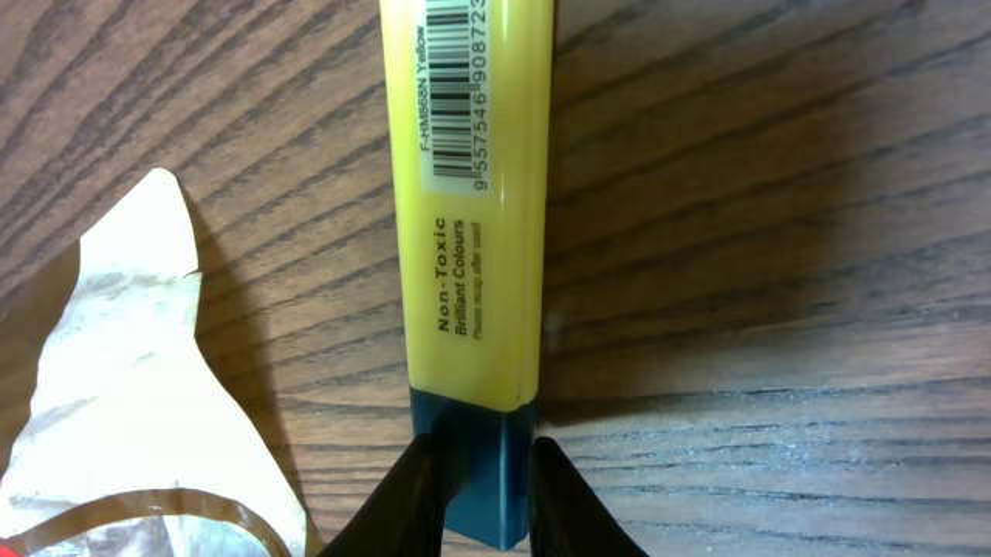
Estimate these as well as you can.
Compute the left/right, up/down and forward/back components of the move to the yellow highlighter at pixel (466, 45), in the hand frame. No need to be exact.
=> Left by 0 centimeters; up by 7 centimeters; forward by 0 centimeters.
